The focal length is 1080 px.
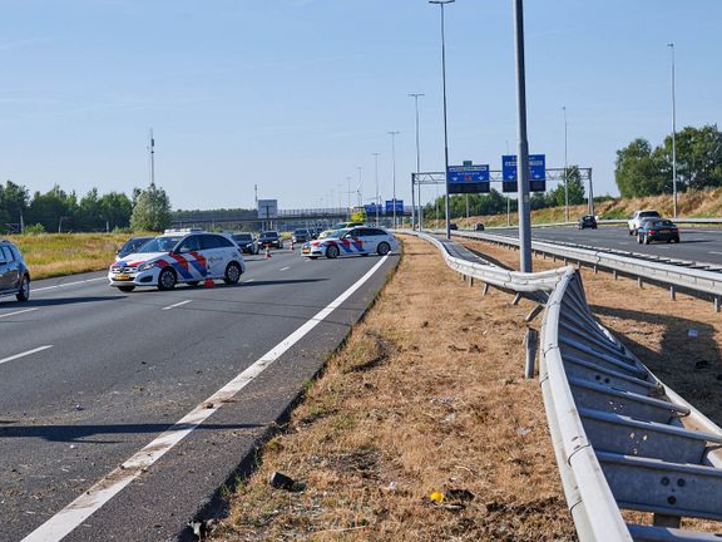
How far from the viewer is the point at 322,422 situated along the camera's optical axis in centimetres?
857

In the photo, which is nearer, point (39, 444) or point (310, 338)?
point (39, 444)

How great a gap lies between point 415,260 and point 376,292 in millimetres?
17736

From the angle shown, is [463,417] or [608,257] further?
[608,257]

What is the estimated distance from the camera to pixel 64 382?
11527mm

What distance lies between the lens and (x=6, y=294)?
26.1 meters

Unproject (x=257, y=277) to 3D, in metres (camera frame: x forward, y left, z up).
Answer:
(34.49, 3.32, -0.22)

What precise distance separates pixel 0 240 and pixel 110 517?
75.0 ft

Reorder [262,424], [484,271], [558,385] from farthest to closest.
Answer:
[484,271]
[262,424]
[558,385]

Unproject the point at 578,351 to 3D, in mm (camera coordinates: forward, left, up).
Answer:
(8128, -1631, -607)

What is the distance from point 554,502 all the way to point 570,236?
198 ft

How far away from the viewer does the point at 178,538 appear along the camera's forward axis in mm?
5440

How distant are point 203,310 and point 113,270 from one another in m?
8.78

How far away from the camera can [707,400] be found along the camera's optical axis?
9349 millimetres

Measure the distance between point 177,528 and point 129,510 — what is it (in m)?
0.51

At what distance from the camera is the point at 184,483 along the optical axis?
6624 mm

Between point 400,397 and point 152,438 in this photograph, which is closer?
point 152,438

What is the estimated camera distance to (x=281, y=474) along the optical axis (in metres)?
6.55

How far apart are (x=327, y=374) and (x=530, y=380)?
2206 millimetres

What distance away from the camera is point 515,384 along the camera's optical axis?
395 inches

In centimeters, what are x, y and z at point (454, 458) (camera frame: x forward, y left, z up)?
(712, -62, -124)

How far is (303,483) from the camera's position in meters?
6.55

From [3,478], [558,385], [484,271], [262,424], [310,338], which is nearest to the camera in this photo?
[558,385]
